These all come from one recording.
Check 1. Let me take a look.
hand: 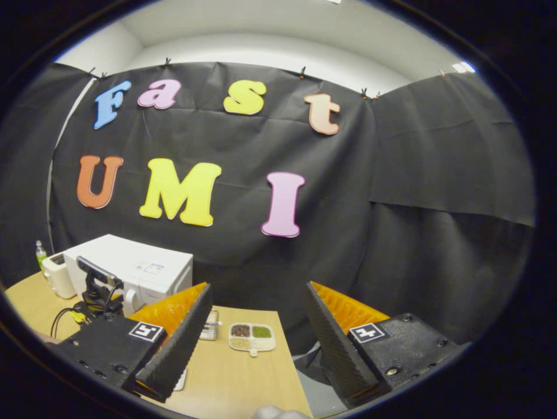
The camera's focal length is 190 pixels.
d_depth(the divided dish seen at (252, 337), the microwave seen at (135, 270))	9 centimetres
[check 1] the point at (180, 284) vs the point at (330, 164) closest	the point at (180, 284)
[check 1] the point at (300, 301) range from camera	86 centimetres
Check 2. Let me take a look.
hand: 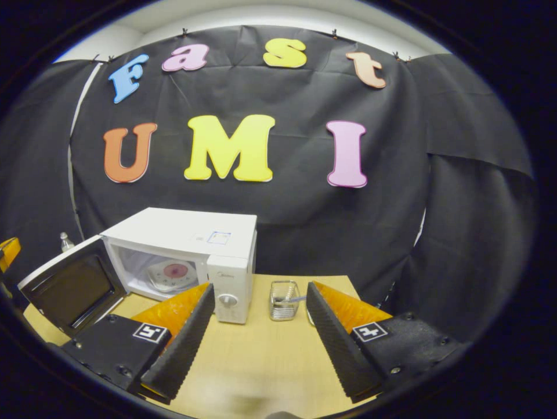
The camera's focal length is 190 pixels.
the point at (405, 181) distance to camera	71 centimetres
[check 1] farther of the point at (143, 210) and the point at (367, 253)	the point at (367, 253)
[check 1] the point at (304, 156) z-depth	82 centimetres
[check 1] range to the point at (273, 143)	79 centimetres
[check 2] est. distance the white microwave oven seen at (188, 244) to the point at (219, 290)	14 centimetres
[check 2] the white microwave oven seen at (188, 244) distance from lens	38 centimetres
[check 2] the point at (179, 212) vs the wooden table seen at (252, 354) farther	the point at (179, 212)
